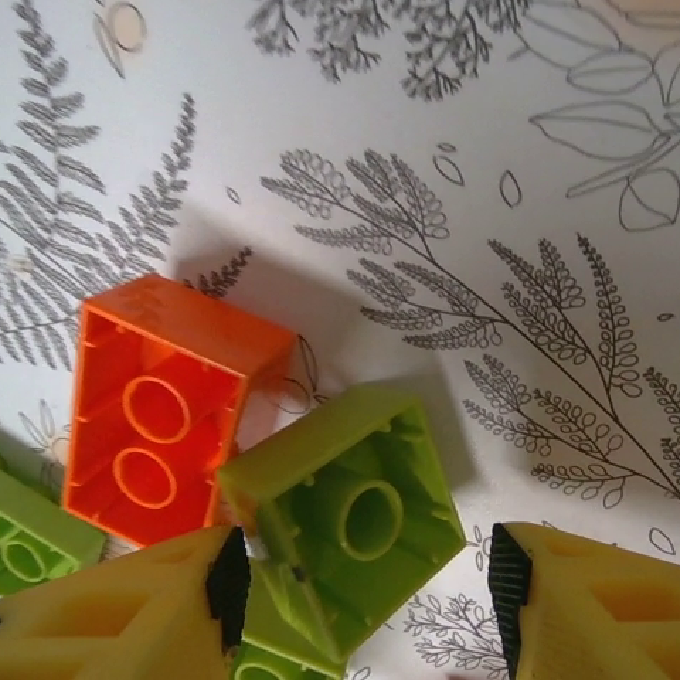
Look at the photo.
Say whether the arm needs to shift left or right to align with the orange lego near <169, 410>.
Left, as far as I can tell.
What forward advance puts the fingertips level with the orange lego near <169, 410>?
Approximately 1.6 cm.
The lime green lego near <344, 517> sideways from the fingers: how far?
0.4 cm to the left, roughly.
